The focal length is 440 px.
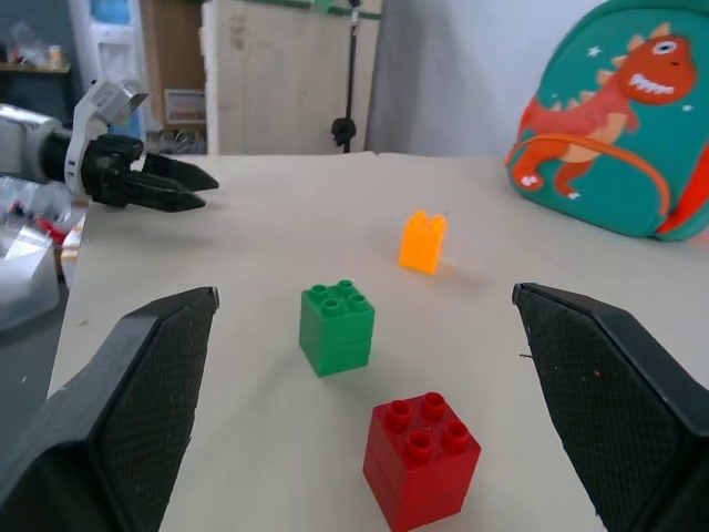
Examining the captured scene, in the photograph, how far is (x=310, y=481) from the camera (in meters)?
0.18

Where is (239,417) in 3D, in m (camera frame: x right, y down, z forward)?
(-0.053, 0.075, 0.212)

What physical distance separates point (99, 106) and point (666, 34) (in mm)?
611

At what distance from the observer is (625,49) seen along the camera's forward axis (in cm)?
52.8

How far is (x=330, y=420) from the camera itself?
217mm

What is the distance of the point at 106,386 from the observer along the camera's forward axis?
61mm

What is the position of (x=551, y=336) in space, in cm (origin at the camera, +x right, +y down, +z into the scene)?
(4.1, 1.5, 8.8)

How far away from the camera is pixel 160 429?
70 mm

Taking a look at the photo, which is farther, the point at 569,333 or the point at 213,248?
the point at 213,248

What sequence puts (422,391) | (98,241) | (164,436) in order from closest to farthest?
(164,436) < (422,391) < (98,241)

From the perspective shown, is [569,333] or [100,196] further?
[100,196]

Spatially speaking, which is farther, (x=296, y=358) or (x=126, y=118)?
(x=126, y=118)

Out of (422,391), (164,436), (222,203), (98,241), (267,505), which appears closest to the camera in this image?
(164,436)

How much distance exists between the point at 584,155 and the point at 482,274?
0.888 ft

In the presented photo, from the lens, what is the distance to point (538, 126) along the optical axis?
1.936ft

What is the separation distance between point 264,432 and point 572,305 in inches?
6.49

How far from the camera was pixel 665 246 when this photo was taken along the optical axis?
19.48 inches

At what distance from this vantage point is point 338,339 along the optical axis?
0.24 meters

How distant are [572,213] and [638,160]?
0.09 m

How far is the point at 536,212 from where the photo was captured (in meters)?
0.56

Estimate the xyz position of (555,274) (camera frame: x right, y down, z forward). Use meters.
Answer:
(0.186, 0.011, 0.395)

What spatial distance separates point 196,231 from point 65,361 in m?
0.18

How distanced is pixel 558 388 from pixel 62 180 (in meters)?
0.45
